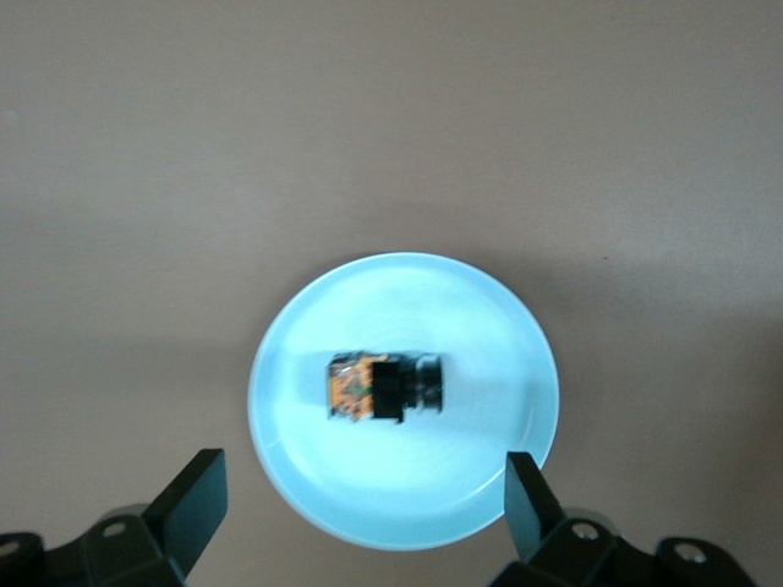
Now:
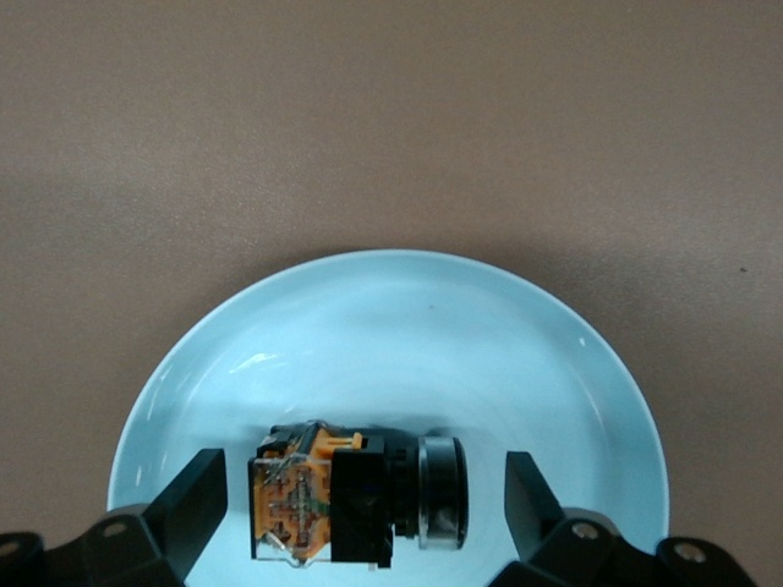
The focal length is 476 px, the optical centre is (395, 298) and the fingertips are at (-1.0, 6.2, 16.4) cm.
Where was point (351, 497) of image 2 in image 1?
[383, 383]
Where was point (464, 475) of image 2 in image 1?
[442, 375]
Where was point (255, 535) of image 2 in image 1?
[329, 406]
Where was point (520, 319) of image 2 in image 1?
[474, 290]
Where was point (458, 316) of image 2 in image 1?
[438, 289]
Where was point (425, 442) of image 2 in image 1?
[420, 358]
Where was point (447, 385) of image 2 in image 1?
[433, 329]
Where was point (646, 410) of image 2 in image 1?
[544, 339]
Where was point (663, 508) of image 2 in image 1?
[556, 396]
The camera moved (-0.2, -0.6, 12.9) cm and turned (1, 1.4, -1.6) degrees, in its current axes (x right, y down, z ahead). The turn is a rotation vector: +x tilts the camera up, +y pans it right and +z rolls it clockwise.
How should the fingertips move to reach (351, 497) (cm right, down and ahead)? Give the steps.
In image 1: (383, 383)
Lens distortion: small
Corrected for the turn = (383, 383) rotated by (-1, -1.4, 1.6) degrees = (369, 391)
Parallax in y = 391 - 497 = -106 px
Pixels from centre = 391 - 298 = 93 px
Depth = (focal length * move down - pixels from centre * move ahead) / parallax = (476 * (-0.6) - 93 * 12.9) / (-106) = (-285.6 - 1199.7) / (-106) = -1485.3 / (-106) = 14.0 cm
Right of the camera = (x - centre x) * depth / focal length = (351 - 395) * 14.0 / 476 = -1.3 cm
Down from the camera = (y - centre y) * depth / focal length = (497 - 298) * 14.0 / 476 = 5.9 cm
From the fingertips = (right, down, depth) - fingertips = (-1.3, 5.9, 14.0) - (-1.0, 6.2, 16.4) = (-0.3, -0.3, -2.4) cm
If I closed now, would that point be between the fingertips? yes
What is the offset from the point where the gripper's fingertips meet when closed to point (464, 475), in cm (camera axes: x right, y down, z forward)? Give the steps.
In image 1: (442, 375)
Lens distortion: small
Corrected for the turn = (442, 375) rotated by (-1, -1.4, 1.6) degrees = (428, 385)
Parallax in y = 385 - 475 = -90 px
Pixels from centre = 385 - 298 = 87 px
Depth = (focal length * move down - pixels from centre * move ahead) / parallax = (476 * (-0.6) - 87 * 12.9) / (-90) = (-285.6 - 1122.3) / (-90) = -1407.9 / (-90) = 15.6 cm
Right of the camera = (x - centre x) * depth / focal length = (464 - 395) * 15.6 / 476 = 2.3 cm
Down from the camera = (y - centre y) * depth / focal length = (475 - 298) * 15.6 / 476 = 5.8 cm
From the fingertips = (right, down, depth) - fingertips = (2.3, 5.8, 15.6) - (-1.0, 6.2, 16.4) = (3.3, -0.4, -0.8) cm
If I closed now, would that point be between the fingertips? maybe
